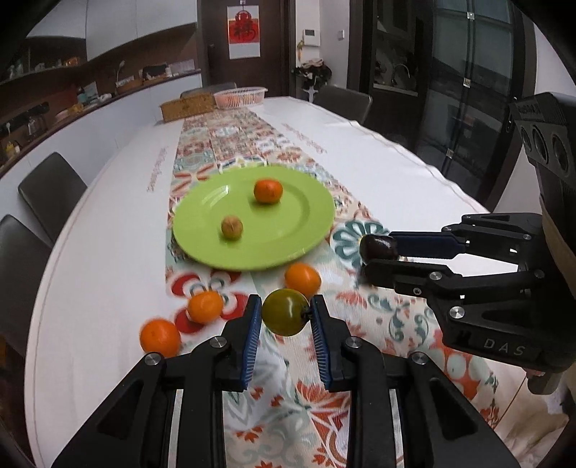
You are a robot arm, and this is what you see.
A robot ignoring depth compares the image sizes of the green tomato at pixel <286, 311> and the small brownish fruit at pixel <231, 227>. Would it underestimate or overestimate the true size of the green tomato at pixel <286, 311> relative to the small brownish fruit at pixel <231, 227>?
overestimate
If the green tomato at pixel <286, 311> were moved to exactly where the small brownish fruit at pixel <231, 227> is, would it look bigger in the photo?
no
